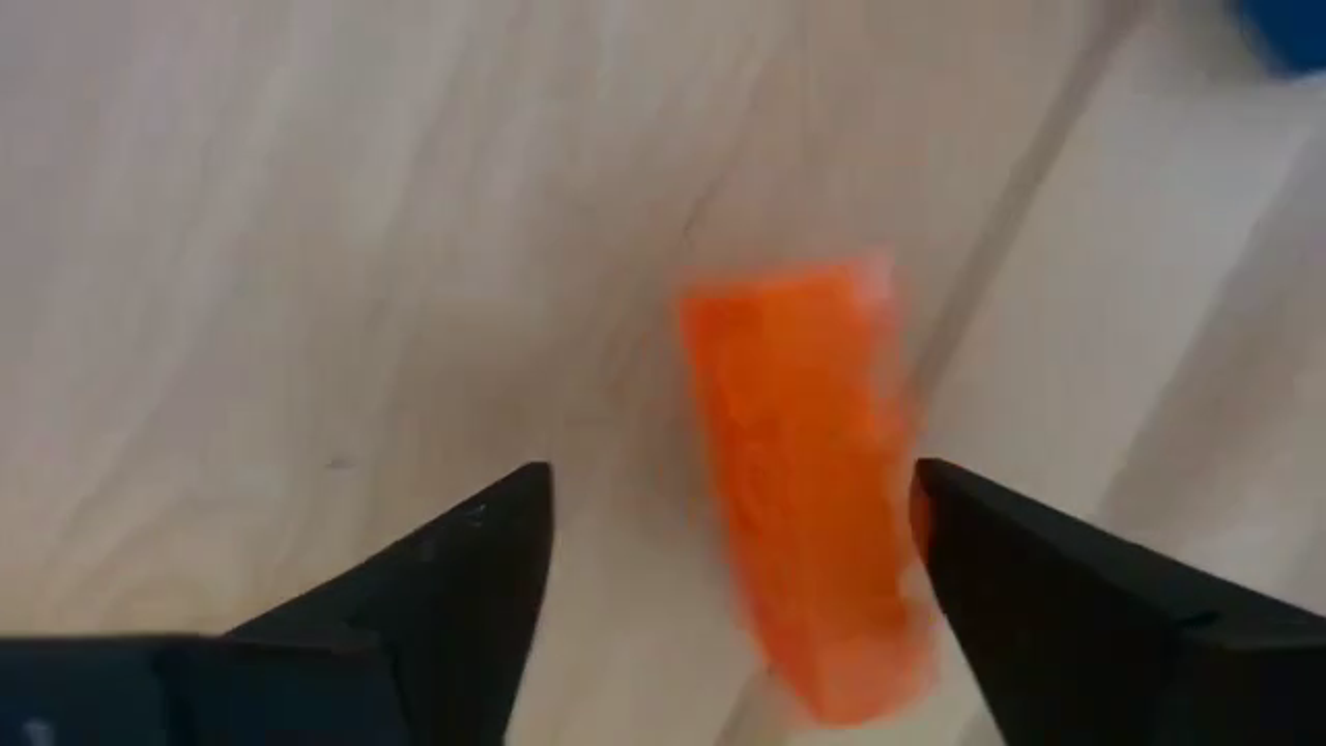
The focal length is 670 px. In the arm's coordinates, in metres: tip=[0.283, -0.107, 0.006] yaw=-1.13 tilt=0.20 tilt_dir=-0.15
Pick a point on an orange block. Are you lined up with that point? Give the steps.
Orange block: pixel (809, 488)
Going straight down, the gripper lands at: (714, 468)
Gap right in the image ≈ 0.010 m
Gap up in the image ≈ 0.004 m
Image right, in the arm's axes = (cos(yaw), sin(yaw)) = (cos(-1.13), sin(-1.13)) = (0.427, -0.904)
Image up, in the arm's axes = (-sin(yaw), cos(yaw)) = (0.904, 0.427)
Move = gap right * image right + gap up * image up = 0.010 * (0.427, -0.904) + 0.004 * (0.904, 0.427) = (0.008, -0.007) m
Target = tip + move = (0.283, -0.107) + (0.008, -0.007) = (0.291, -0.114) m
Distance to move = sqrt(0.008^2 + (-0.007)^2) = 0.011 m
Lined up (within 0.02 m)? 0.011 < 0.02, so yes
